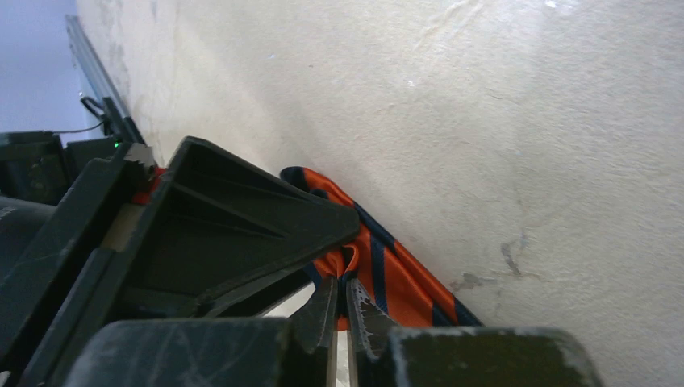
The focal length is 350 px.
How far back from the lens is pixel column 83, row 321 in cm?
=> 8.7 cm
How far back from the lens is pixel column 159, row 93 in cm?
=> 34.8 cm
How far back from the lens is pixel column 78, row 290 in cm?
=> 9.0 cm
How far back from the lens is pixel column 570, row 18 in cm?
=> 9.0 cm
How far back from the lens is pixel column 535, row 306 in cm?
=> 11.6 cm
